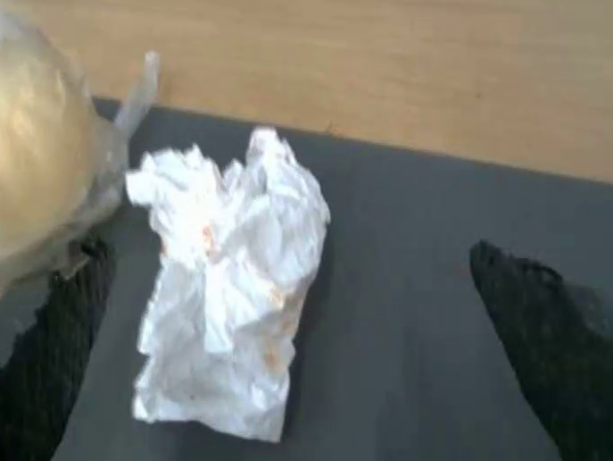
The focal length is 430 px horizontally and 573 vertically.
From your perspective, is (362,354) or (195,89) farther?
(195,89)

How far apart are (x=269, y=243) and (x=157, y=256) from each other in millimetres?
57

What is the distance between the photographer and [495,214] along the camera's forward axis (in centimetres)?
21.5

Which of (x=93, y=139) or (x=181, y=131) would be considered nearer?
(x=93, y=139)

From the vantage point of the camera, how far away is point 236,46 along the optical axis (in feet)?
0.946

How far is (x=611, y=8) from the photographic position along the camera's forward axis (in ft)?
1.234

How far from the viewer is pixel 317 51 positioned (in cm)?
29.3

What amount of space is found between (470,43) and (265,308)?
249mm

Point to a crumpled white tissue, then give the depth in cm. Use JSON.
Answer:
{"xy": [225, 289], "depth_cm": 14.0}

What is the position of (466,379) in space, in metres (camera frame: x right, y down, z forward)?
(0.058, 0.041, 0.165)

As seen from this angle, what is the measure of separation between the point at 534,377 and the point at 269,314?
74mm

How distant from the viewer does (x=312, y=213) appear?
16.3cm

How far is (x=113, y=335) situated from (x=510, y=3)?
1.155 feet

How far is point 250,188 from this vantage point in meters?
0.162

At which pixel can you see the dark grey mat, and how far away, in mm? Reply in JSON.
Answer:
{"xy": [404, 433], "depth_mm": 150}

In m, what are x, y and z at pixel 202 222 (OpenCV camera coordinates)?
(-0.038, -0.002, 0.155)

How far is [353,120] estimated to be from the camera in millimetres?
253

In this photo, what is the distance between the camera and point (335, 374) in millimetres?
159
